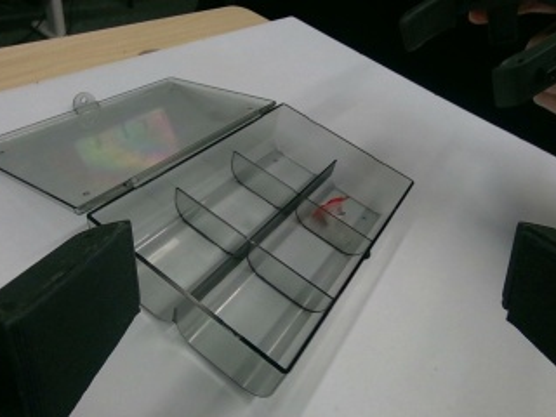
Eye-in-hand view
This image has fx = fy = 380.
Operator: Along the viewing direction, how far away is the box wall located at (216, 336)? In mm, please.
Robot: 172 mm.
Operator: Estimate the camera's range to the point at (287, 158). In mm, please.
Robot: 329 mm.
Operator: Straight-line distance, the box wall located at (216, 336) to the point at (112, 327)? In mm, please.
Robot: 102 mm.
